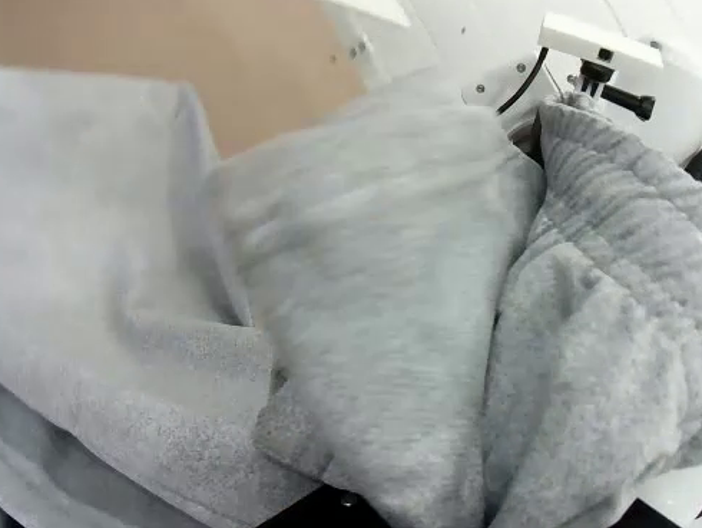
<question>Estimate depth: the point at (99, 258). [centimetres] Answer in JSON.</question>
<answer>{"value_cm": 29.0}</answer>
<question>camera to the point at (20, 99) distance pls
[centimetres] Answer in JSON.</question>
<answer>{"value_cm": 28.3}</answer>
<question>Range to the point at (115, 9) (centimetres)? Answer in JSON.</question>
<answer>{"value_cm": 38.7}</answer>
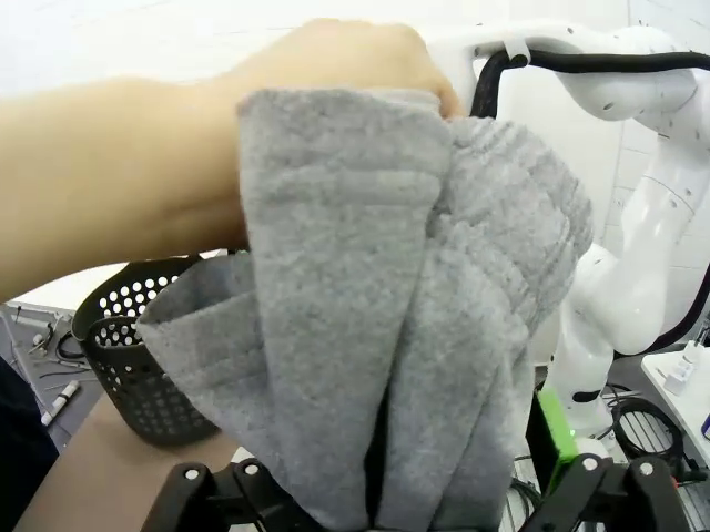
<question>Estimate depth: the point at (121, 474). [centimetres] Answer in JSON.</question>
<answer>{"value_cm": 43.9}</answer>
<question>camera to the point at (149, 488) distance pls
[centimetres] Answer in JSON.</question>
<answer>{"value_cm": 42.9}</answer>
<question>Range to the point at (608, 437) (centimetres)? Answer in JSON.</question>
<answer>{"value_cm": 66.2}</answer>
